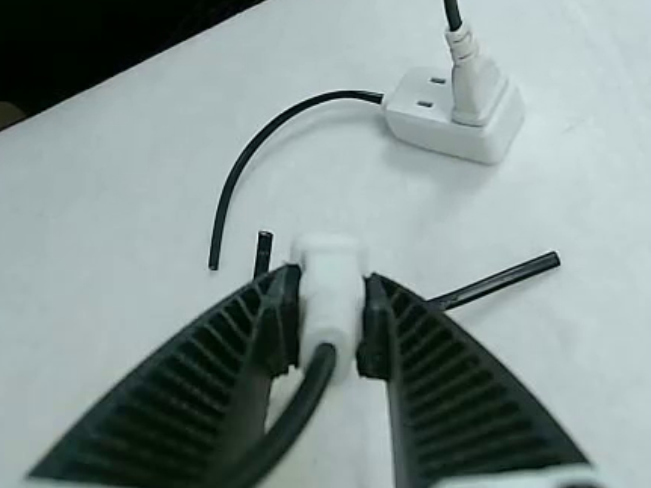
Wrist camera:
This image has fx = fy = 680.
1. Which is the closer of the two, pixel [470, 130] or pixel [47, 145]?
[A] pixel [47, 145]
[B] pixel [470, 130]
B
2. What depth does the camera see the white plug at pixel [325, 260] at?
[A] 8 cm
[B] 26 cm
[C] 14 cm
C
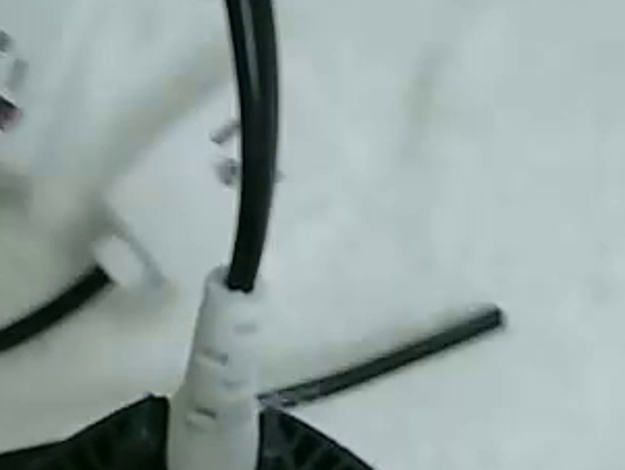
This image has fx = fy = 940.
3. What depth does the camera see pixel [480, 127] at?
[A] 37 cm
[B] 22 cm
[C] 107 cm
[D] 63 cm
B
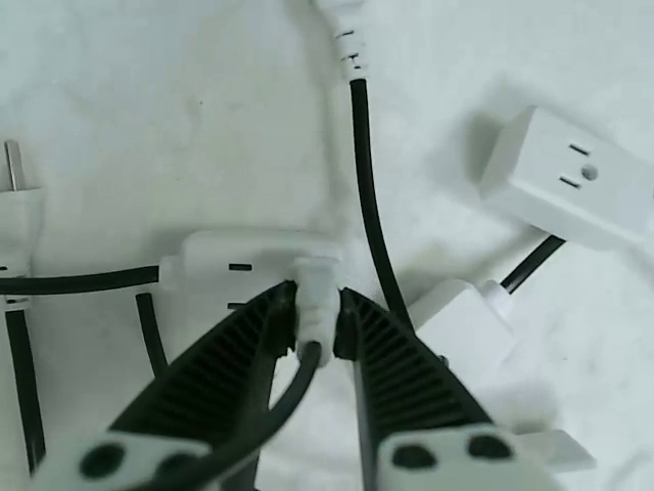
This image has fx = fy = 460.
4. What depth does the camera see the white socket block at pixel [220, 261] at?
[A] 15 cm
[B] 22 cm
[C] 48 cm
[D] 33 cm
A
